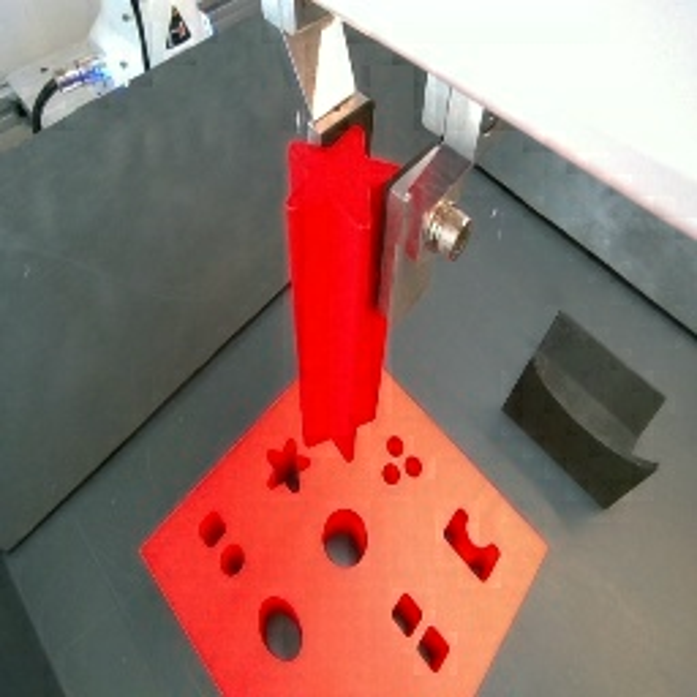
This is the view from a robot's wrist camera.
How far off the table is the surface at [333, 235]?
29.7 centimeters.
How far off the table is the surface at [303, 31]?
32.7 centimeters.
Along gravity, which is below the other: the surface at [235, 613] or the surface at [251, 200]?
The surface at [235, 613].
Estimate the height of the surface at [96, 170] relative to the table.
13.4 centimeters.
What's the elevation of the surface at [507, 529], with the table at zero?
4.9 centimeters.
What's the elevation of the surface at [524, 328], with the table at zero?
0.0 centimeters.
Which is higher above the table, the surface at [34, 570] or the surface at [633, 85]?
The surface at [633, 85].
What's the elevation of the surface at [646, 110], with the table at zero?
35.3 centimeters.
